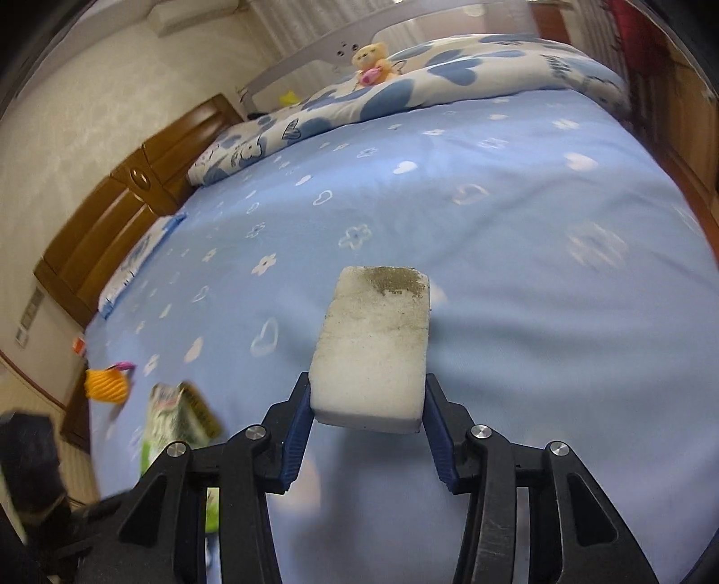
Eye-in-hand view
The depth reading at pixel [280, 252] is 31 cm.
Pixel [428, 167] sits 29 cm from the camera.
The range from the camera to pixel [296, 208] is 38 cm.
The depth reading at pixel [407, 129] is 43 cm.
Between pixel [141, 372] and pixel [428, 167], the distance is 48 cm.
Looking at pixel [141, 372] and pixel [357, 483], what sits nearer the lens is pixel [357, 483].
